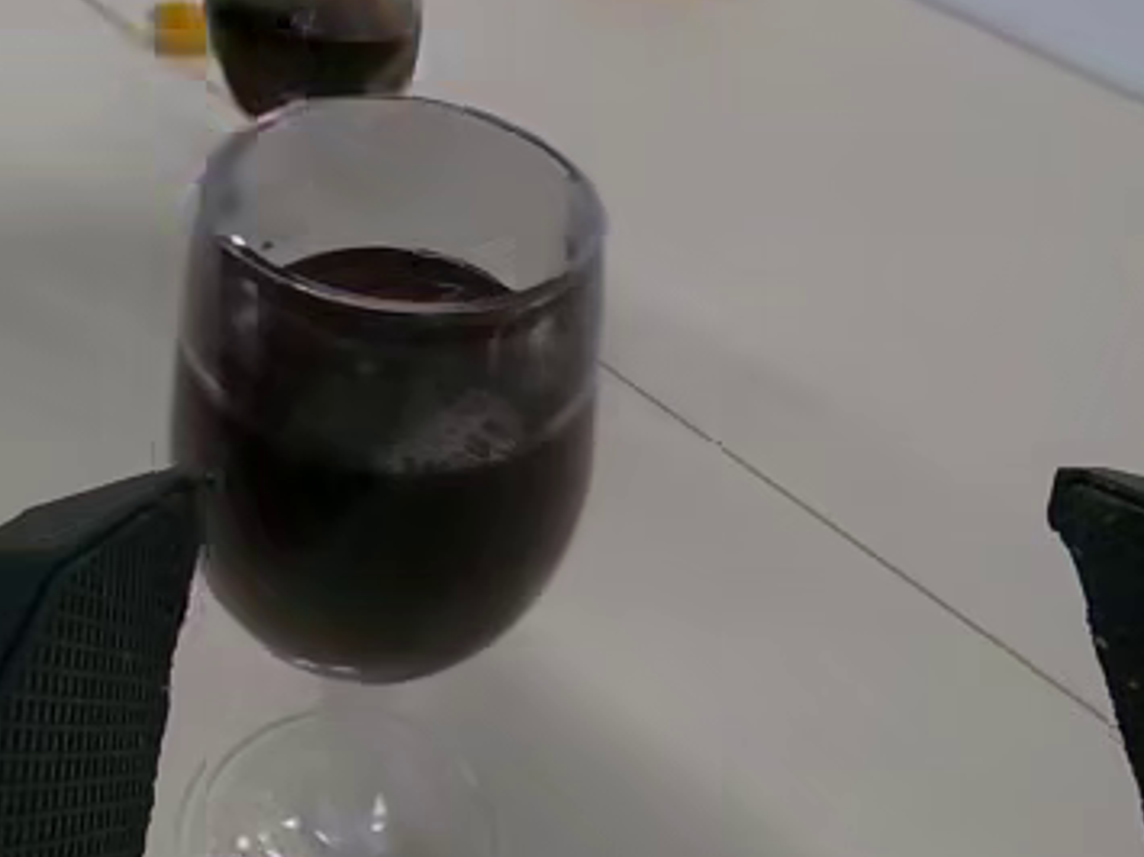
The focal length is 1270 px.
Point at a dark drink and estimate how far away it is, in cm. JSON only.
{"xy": [391, 455], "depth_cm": 18.9}
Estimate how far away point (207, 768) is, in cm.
30.1
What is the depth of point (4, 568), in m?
0.074
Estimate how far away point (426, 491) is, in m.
0.193
